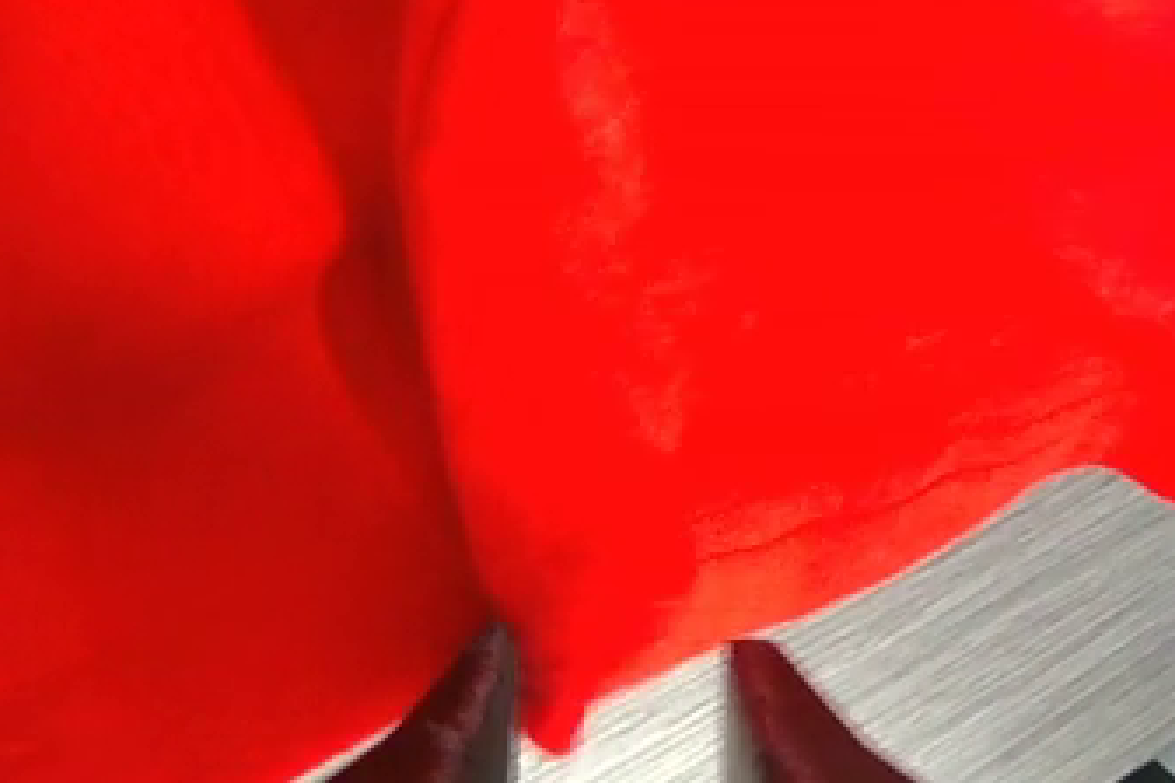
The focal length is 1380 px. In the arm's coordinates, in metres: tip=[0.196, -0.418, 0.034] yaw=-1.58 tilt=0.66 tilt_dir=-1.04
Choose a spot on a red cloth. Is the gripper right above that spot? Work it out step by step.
Red cloth: pixel (229, 169)
Spot straight below the gripper: (610, 642)
Gap right in the picture: about -0.031 m
Gap up in the picture: about 0.057 m
Picture right, in the arm's axes = (cos(yaw), sin(yaw)) = (cos(-1.58), sin(-1.58)) = (-0.009, -1.000)
Picture up, in the arm's axes = (-sin(yaw), cos(yaw)) = (1.000, -0.009)
Move = gap right * picture right + gap up * picture up = -0.031 * (-0.009, -1.000) + 0.057 * (1.000, -0.009) = (0.057, 0.030) m
Goal = tip + move = (0.196, -0.418) + (0.057, 0.030) = (0.253, -0.388) m
Length of the move = sqrt(0.057^2 + 0.030^2) = 0.064 m
Lined up (within 0.02 m)? 0.064 >= 0.02, so no
